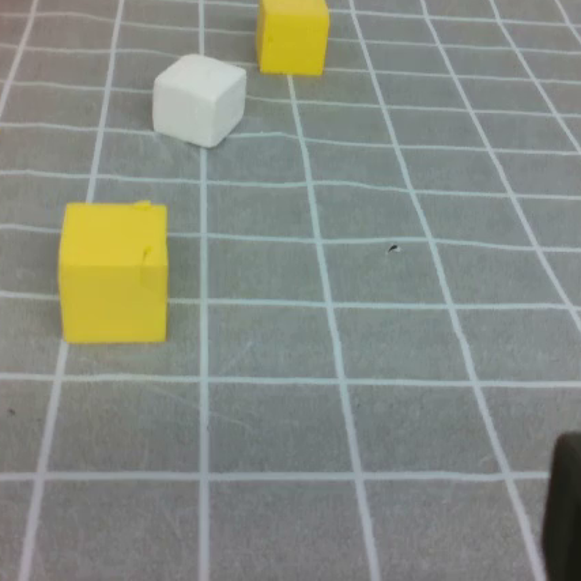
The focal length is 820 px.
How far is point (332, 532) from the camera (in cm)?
23.8
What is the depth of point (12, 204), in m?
0.334
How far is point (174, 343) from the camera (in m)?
0.286
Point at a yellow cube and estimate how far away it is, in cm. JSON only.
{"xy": [113, 264], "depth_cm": 26.2}
